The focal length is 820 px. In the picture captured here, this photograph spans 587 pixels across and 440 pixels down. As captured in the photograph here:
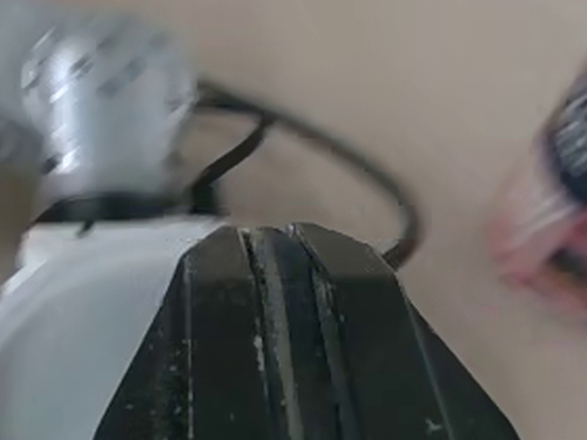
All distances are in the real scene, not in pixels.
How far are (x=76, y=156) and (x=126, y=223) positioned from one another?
2.6 centimetres

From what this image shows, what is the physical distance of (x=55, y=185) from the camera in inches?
9.12

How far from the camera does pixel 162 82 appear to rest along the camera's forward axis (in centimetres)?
24.7

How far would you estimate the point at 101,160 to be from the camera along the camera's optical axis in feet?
0.76

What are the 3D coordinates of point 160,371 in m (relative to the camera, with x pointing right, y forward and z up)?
(-0.011, 0.067, -0.012)

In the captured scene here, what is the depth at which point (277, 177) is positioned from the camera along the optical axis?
313mm

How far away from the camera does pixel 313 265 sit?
0.08m

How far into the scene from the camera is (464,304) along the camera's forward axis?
30.5cm

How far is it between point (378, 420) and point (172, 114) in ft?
0.64

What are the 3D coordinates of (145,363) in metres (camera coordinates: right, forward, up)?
(-0.013, 0.069, -0.012)

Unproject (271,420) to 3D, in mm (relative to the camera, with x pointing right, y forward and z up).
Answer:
(-2, 62, -15)

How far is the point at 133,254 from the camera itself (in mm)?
118

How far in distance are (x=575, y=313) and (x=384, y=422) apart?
268 mm

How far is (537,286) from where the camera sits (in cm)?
31.5

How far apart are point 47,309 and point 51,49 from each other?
152mm

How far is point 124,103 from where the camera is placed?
240 millimetres

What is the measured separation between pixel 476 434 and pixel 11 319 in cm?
7.6
